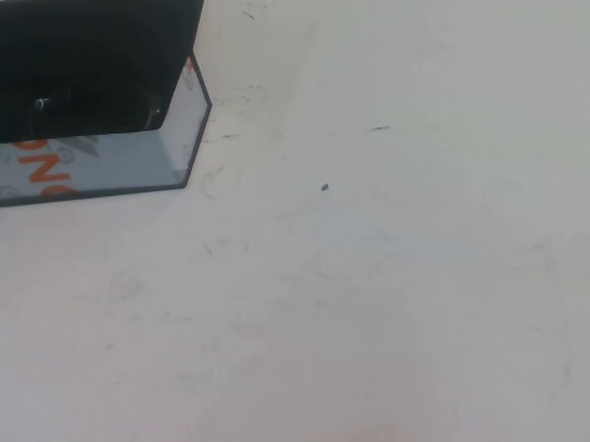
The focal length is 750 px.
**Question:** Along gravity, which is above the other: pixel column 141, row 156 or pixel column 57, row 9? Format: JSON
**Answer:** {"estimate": "pixel column 57, row 9"}

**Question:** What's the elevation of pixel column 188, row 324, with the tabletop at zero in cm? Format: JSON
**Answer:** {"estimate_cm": 0.0}

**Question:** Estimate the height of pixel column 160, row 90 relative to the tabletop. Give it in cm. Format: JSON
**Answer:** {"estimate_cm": 3.7}

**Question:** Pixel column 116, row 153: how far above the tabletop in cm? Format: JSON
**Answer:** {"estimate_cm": 2.5}

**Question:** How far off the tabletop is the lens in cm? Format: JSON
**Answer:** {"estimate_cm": 23.7}

